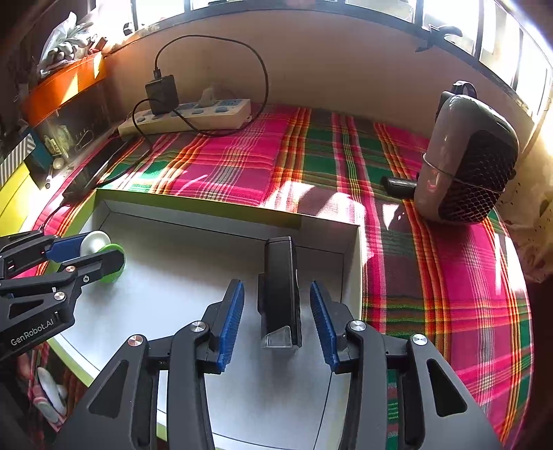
- Give me the depth of the surface at (268, 91). In centimetres, please. A rough figure will do. Digits only.
= 33
- Can you tell how far the surface at (293, 267) is from the camera, in centimetres? A rough figure will do. Digits only.
= 12
- Now determine: the surface at (147, 277) or the surface at (166, 71), which is farther from the camera?
= surface at (166, 71)
- Which object has the greater depth, the surface at (93, 246) or the surface at (445, 263)?
= surface at (445, 263)
- How far apart are the surface at (93, 246) and the surface at (268, 91) in real space, point to point, in centimetres? A rough figure will do. Digits only.
= 37
- please estimate depth for the surface at (433, 290)
In centimetres, please. A rough figure will do. Digits only.
= 14
- What is the distance between the surface at (147, 277) and the surface at (433, 290), measured point to point, in centimetres? A rough figure will do. Digits only.
= 23
